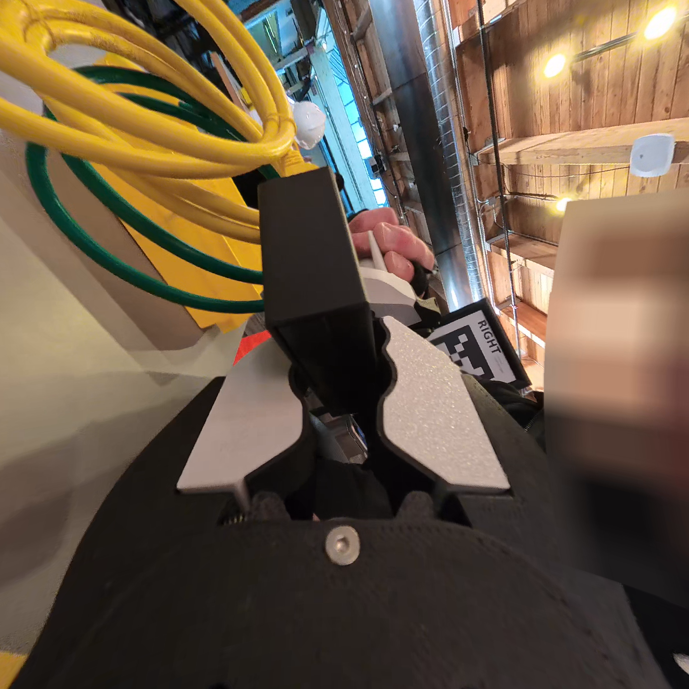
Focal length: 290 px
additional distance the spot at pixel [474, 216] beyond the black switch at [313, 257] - 3909 mm.
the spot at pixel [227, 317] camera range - 396 mm.
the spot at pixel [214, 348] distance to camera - 416 mm.
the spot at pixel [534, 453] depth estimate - 68 mm.
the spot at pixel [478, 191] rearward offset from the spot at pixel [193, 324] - 3751 mm.
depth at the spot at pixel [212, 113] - 135 mm.
